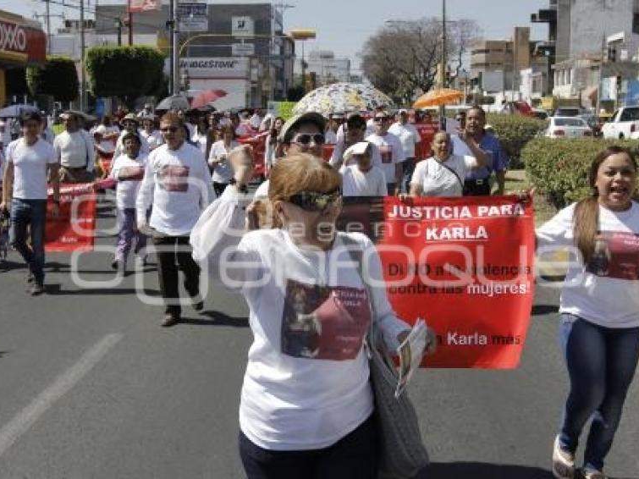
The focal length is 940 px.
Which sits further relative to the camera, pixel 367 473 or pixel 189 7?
pixel 189 7

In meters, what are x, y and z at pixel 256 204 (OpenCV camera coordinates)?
(-0.22, -0.12, 3.21)

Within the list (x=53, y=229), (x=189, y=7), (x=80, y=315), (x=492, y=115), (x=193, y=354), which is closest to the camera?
(x=193, y=354)

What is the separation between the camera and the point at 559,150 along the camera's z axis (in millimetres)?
13951

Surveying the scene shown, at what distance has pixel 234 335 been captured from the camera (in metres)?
7.63

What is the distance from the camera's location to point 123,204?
10829 millimetres

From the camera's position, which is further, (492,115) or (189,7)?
(189,7)

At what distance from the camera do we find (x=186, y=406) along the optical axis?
5707 mm

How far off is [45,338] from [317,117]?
379 cm

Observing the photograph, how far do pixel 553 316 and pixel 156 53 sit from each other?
56.5 meters

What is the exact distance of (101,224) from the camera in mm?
15059

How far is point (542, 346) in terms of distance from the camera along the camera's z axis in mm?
7264

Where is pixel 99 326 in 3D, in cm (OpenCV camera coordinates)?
(-187, 74, 801)

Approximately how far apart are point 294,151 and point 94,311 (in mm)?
4677

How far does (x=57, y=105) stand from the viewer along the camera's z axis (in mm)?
47803

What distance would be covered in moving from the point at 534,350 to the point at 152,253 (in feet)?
20.2

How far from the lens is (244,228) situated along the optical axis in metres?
3.19

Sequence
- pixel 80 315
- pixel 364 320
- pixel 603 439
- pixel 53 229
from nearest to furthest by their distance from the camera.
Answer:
pixel 364 320 < pixel 603 439 < pixel 80 315 < pixel 53 229

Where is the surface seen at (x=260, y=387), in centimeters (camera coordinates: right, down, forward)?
(-19, 47, 299)

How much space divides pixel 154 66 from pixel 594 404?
196 ft

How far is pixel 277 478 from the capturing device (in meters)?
2.99

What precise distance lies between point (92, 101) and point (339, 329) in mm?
70836

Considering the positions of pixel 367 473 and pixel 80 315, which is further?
pixel 80 315
